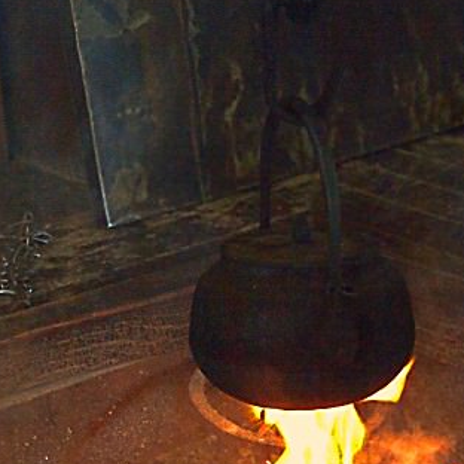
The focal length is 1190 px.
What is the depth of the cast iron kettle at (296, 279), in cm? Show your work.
Edges: (300, 99), (300, 412)
Actual size ≈ 37.0 cm
Apparent size = 412 - 99 = 313 px
Distance from the camera = focal length × actual size / apparent size = 1190 × 37.0 / 313 = 140.7 cm
